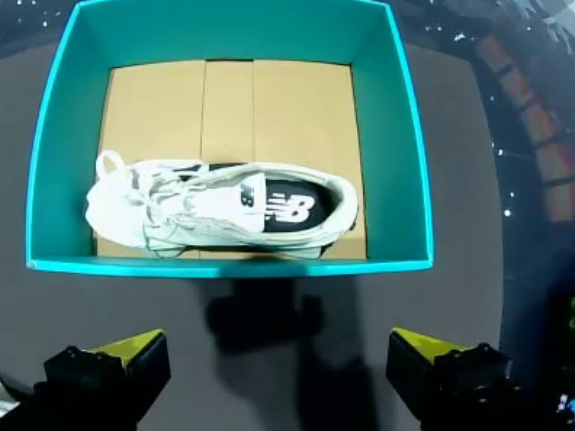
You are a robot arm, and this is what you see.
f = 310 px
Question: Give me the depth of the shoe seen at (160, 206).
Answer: 26.8 cm

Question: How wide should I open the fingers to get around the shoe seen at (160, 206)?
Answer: 7.4 cm

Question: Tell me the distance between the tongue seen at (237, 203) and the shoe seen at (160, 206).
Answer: 7.2 cm

